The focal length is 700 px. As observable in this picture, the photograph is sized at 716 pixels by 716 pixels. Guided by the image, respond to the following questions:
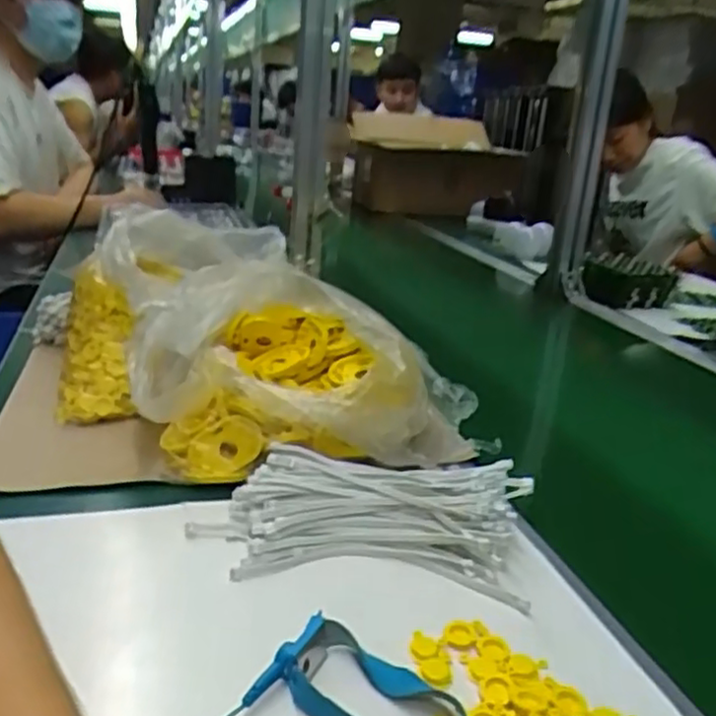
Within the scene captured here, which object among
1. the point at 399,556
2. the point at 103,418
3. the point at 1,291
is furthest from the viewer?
the point at 1,291

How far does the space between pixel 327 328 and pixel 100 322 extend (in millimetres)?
195

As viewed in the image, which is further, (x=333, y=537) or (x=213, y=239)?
(x=213, y=239)

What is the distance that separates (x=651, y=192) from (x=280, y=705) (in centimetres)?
158.3

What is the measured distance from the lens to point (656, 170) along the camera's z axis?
5.322 ft

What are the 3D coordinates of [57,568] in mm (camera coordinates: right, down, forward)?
(-196, 137, 456)

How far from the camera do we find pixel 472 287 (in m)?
1.459

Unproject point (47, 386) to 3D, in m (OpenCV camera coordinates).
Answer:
(-0.336, 0.030, 0.759)

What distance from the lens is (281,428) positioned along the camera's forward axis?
496 millimetres

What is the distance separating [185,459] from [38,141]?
1.189 metres

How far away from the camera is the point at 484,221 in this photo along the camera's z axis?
1.739 metres

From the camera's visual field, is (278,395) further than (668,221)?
No

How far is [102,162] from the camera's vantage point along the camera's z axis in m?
2.363

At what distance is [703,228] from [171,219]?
1341 mm

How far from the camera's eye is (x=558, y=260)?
114.4 cm

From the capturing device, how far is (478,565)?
420 mm

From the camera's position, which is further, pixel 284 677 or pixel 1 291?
pixel 1 291

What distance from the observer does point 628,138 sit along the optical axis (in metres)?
1.597

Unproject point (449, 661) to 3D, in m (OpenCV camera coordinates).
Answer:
(0.047, 0.155, 0.357)

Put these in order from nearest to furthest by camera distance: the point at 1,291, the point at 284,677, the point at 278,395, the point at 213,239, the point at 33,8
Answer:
the point at 284,677, the point at 278,395, the point at 213,239, the point at 33,8, the point at 1,291

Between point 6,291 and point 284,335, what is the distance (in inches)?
40.28

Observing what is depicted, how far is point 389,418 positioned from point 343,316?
11.0cm

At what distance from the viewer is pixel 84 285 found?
0.620 meters
